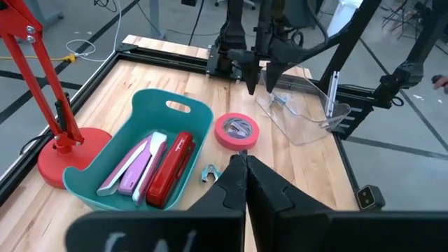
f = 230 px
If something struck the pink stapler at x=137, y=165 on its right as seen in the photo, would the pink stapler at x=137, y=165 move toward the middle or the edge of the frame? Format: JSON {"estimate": "the edge"}
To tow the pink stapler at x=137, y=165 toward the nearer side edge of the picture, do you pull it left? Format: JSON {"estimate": "yes"}
